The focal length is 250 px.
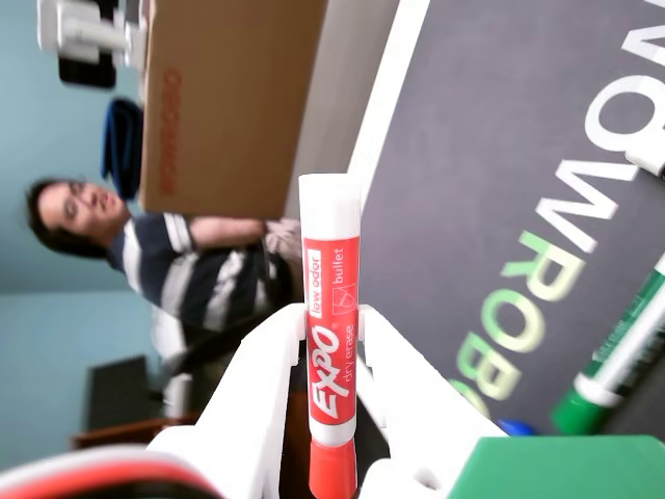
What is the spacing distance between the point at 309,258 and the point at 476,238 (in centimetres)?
15.8

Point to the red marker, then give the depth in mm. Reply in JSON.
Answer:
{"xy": [334, 312], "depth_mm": 113}

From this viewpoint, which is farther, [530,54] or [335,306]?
[530,54]

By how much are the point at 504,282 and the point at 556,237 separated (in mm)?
43

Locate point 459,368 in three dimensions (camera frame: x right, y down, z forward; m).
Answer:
(0.109, 0.097, 0.208)

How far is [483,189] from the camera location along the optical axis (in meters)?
0.20

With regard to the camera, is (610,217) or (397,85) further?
(397,85)

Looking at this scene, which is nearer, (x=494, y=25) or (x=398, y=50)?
(x=494, y=25)

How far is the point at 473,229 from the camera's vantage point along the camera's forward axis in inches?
8.05

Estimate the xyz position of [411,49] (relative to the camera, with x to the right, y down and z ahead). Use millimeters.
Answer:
(87, -201, 256)

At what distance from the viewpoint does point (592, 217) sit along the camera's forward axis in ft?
0.47

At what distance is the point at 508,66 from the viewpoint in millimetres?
185

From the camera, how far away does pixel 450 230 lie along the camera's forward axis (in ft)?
0.72

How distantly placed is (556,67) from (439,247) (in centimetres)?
14.3

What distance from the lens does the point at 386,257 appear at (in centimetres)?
28.3

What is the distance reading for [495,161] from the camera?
0.19 metres

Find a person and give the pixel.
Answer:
(177, 270)

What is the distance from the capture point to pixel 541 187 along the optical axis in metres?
0.17

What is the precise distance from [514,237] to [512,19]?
0.16 m
